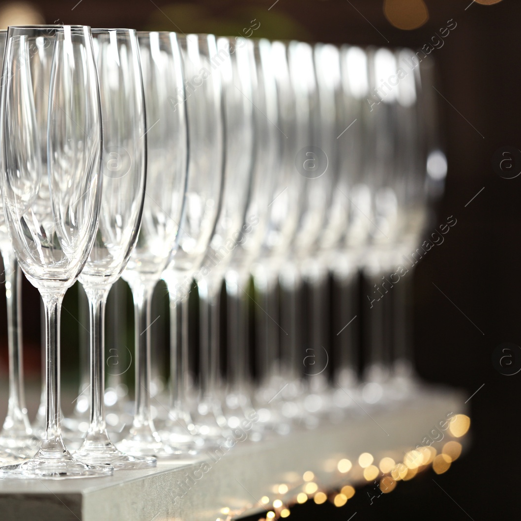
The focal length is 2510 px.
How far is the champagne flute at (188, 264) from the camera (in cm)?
151.4
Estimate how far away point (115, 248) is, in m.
1.357
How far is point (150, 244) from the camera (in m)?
1.448
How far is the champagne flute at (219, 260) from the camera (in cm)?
158.2
